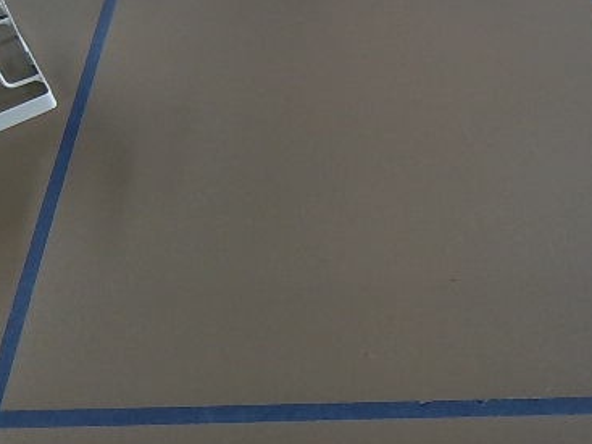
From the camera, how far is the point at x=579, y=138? about 0.502 m
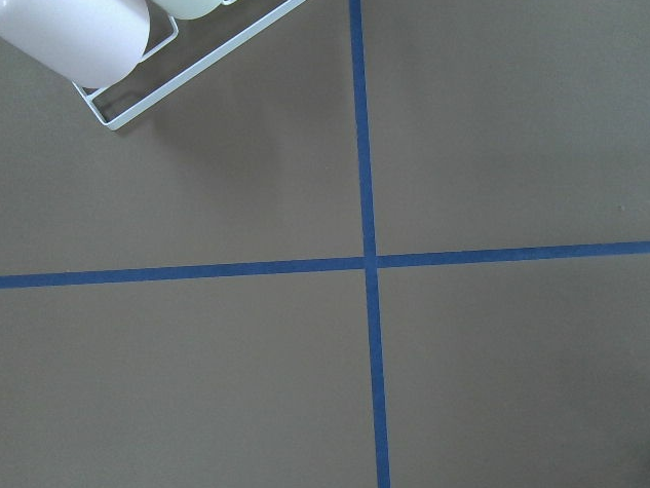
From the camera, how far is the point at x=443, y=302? about 0.383 m
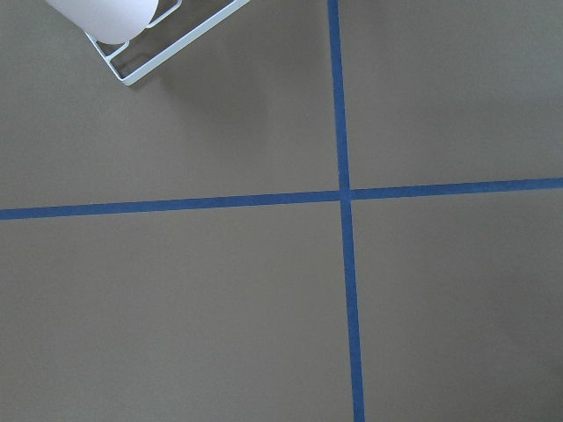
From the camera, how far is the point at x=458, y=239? about 0.378 m
